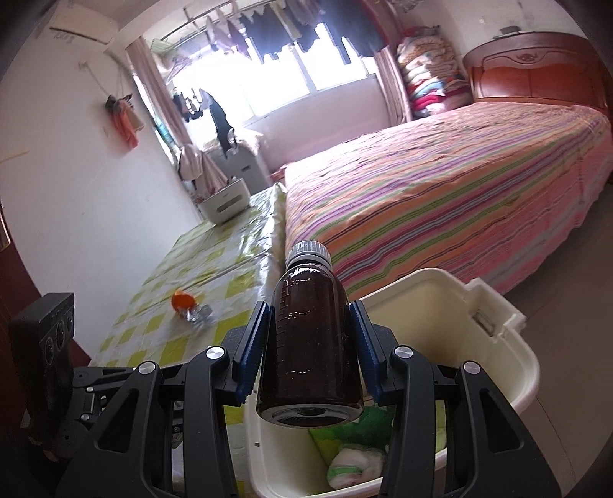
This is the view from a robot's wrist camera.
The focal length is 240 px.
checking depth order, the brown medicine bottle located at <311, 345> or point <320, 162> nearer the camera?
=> The brown medicine bottle located at <311, 345>
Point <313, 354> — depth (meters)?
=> 0.084 meters
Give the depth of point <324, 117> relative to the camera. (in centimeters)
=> 245.3 centimeters
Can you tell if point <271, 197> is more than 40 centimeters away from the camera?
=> Yes
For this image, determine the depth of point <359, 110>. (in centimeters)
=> 243.2 centimeters
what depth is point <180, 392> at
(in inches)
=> 2.4 inches
